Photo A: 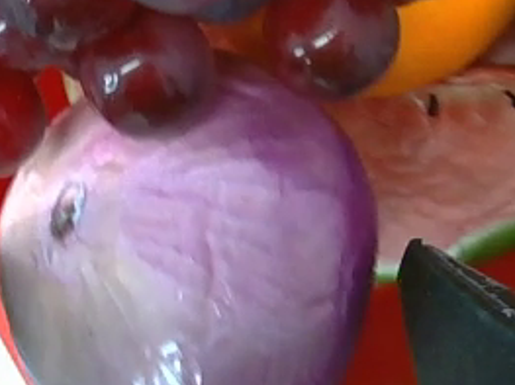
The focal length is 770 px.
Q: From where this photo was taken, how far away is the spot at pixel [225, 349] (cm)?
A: roughly 11.8 cm
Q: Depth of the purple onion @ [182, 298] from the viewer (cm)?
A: roughly 11.7 cm
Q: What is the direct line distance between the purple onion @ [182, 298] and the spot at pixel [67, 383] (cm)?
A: roughly 2.8 cm
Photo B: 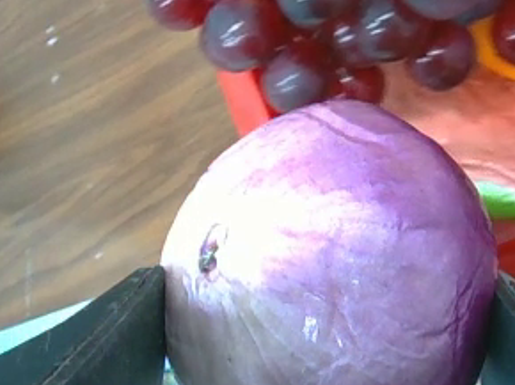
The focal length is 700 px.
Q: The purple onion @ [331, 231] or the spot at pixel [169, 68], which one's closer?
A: the purple onion @ [331, 231]
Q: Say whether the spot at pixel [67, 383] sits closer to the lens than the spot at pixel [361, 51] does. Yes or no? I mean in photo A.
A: no
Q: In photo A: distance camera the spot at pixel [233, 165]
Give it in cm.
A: roughly 11.8 cm
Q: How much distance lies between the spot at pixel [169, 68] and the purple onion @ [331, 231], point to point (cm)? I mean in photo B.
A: roughly 24.7 cm
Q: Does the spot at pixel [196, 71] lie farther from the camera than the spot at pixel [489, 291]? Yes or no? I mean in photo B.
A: yes
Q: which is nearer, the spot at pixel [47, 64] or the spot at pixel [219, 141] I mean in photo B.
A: the spot at pixel [219, 141]
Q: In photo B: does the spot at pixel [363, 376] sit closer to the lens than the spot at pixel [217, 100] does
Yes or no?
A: yes
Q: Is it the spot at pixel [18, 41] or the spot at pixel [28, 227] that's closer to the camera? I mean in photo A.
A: the spot at pixel [18, 41]
